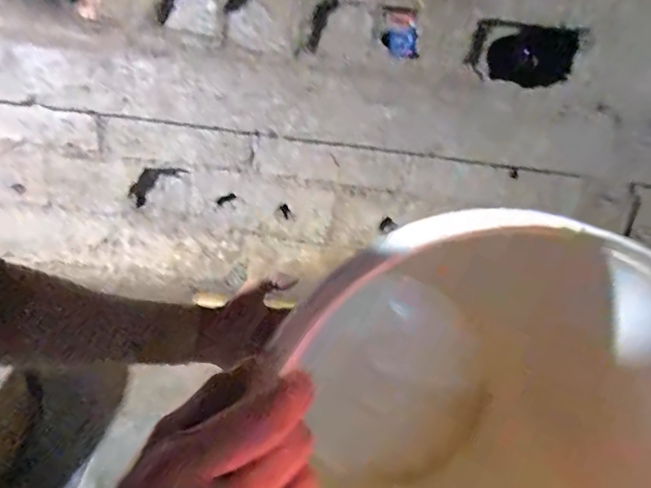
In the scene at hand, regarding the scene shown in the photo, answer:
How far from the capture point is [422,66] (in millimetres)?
1126

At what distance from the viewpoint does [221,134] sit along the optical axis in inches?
48.30

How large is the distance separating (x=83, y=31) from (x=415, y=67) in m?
0.807

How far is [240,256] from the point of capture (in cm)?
135.8

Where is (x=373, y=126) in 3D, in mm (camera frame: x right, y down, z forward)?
(120, -291, 1181)

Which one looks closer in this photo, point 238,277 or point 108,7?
point 108,7

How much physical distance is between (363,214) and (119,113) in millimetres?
678

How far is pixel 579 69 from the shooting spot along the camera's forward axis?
1.127 meters

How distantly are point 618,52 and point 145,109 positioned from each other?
1.108 metres

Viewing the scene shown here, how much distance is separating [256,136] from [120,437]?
75.1 centimetres

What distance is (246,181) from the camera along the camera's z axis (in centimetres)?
128.8

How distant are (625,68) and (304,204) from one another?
812mm

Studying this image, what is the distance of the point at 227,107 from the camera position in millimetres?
1195

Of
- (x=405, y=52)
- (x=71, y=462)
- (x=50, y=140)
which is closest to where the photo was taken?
(x=71, y=462)

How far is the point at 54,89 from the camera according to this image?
1225mm

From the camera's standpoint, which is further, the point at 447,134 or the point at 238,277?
the point at 238,277

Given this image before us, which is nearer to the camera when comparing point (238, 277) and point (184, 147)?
point (184, 147)

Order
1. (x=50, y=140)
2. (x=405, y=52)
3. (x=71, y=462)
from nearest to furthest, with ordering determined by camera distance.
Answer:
(x=71, y=462) → (x=405, y=52) → (x=50, y=140)

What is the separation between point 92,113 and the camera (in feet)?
4.050

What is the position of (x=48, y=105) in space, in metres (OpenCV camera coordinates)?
(-0.708, -0.355, 1.236)

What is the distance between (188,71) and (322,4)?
363 mm

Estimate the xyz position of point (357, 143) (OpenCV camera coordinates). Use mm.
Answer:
(82, -253, 1201)

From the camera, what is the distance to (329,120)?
1192 millimetres
